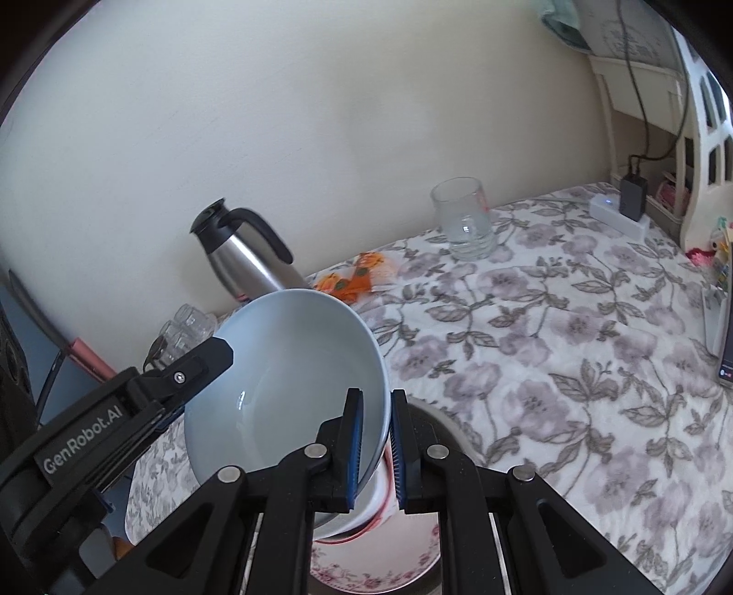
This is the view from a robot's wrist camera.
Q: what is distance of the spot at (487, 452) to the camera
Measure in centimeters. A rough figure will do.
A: Roughly 25 centimeters from the viewpoint.
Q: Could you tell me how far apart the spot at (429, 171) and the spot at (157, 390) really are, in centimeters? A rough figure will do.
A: Somewhere around 54 centimeters.
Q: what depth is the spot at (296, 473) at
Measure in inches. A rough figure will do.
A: 3 inches, roughly.
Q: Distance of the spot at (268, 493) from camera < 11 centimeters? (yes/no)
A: Yes
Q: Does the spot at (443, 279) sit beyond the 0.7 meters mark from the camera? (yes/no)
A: No
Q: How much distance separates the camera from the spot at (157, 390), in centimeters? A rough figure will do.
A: Depth: 8 centimeters.
